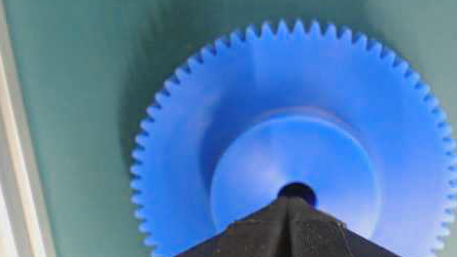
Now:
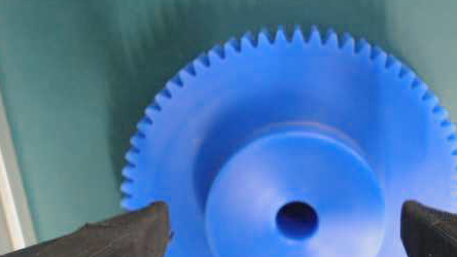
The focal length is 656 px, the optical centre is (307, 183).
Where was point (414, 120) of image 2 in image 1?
[408, 108]
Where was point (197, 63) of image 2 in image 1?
[204, 51]
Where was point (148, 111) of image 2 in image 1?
[158, 96]
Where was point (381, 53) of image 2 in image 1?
[376, 45]
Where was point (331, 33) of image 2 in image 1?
[330, 25]
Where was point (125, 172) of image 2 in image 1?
[134, 154]
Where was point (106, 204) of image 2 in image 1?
[116, 186]
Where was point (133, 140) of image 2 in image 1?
[143, 124]
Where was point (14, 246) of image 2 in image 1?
[29, 226]
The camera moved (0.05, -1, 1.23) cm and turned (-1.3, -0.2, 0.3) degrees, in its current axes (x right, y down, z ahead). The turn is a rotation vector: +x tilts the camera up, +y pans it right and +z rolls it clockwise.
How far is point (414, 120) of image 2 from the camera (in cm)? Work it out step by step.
In image 1: (408, 108)
Lens distortion: small
With the camera's turn undone = (408, 108) rotated by (1.3, 0.2, -0.3) degrees = (410, 92)
Parallax in y = 92 - 120 = -28 px
Pixels from centre = 92 - 183 = -91 px
Depth = (focal length * move down - pixels from centre * move ahead) / parallax = (656 * (-1) - (-91) * 1.23) / (-28) = (-656 - (-111.93)) / (-28) = -544.07 / (-28) = 19.4 cm
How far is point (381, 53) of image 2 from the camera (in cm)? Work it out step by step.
In image 1: (376, 45)
Lens distortion: small
With the camera's turn undone = (376, 45) rotated by (1.3, 0.2, -0.3) degrees = (378, 29)
Parallax in y = 29 - 53 = -24 px
Pixels from centre = 29 - 183 = -154 px
Depth = (focal length * move down - pixels from centre * move ahead) / parallax = (656 * (-1) - (-154) * 1.23) / (-24) = (-656 - (-189.42)) / (-24) = -466.58 / (-24) = 19.4 cm
